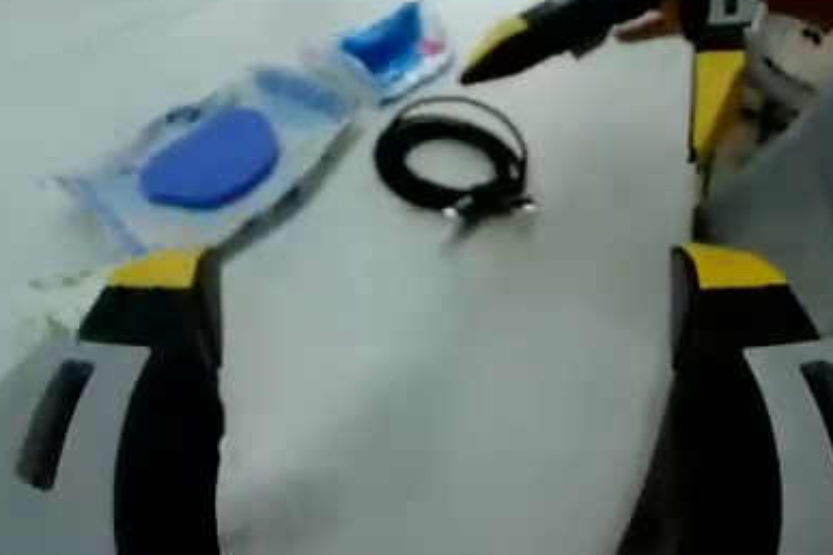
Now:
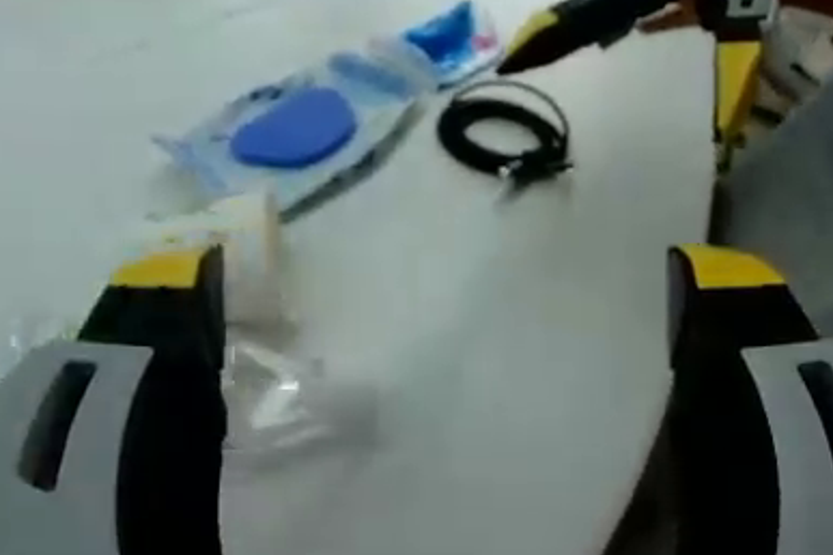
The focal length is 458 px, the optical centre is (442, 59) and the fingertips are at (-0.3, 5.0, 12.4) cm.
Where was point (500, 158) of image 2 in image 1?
[447, 192]
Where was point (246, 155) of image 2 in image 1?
[154, 194]
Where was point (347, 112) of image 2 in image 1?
[270, 138]
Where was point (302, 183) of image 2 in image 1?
[214, 229]
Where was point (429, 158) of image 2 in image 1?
[364, 190]
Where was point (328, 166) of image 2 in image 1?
[245, 206]
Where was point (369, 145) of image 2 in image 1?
[292, 179]
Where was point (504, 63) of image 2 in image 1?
[465, 74]
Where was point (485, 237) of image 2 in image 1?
[428, 287]
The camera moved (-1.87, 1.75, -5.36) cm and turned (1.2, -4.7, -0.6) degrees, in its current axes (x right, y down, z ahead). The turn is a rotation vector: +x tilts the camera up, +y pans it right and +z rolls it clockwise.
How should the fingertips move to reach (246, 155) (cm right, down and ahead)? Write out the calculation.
Same point in image 1: (154, 194)
Lens distortion: too large to triangulate
Depth ≈ 30.1 cm
Right of the camera ≈ -14.0 cm
Down from the camera ≈ 6.9 cm
Offset = (right, down, depth) - fingertips = (-14.0, 6.9, 30.1) - (-0.3, 5.0, 12.4) = (-13.7, 1.9, 17.7) cm
Between the fingers? no
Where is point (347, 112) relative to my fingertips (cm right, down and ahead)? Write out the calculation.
Same point in image 1: (270, 138)
Lens distortion: too large to triangulate
Depth ≈ 36.5 cm
Right of the camera ≈ -7.7 cm
Down from the camera ≈ 4.4 cm
Offset = (right, down, depth) - fingertips = (-7.7, 4.4, 36.5) - (-0.3, 5.0, 12.4) = (-7.4, -0.6, 24.1) cm
Between the fingers? no
